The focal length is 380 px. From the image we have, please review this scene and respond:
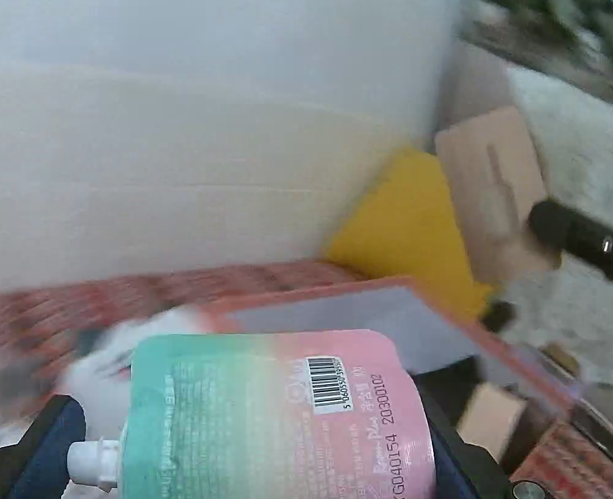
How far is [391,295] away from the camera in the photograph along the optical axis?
2.025 feet

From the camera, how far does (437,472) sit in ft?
0.274

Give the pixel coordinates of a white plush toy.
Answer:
(99,379)

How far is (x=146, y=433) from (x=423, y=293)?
571mm

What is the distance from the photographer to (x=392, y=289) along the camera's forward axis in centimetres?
61.6

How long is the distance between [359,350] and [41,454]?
8.7 centimetres

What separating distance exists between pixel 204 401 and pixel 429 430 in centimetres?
5.8

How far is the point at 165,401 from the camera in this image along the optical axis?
0.279 ft

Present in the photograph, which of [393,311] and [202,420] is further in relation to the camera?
[393,311]

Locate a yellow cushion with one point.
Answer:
(410,226)

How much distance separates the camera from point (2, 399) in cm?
29.5

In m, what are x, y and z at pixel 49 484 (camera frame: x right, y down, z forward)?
(-0.058, 0.056, 0.067)

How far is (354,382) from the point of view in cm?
9.7

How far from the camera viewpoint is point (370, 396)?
9.4cm

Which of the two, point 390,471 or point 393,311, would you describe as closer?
point 390,471

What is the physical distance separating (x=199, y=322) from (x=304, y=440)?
306mm

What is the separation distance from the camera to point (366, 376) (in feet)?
0.328

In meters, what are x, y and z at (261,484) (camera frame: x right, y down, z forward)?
(-0.008, 0.051, 0.075)

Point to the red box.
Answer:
(337,312)

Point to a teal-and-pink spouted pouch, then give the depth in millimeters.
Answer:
(276,471), 77 millimeters
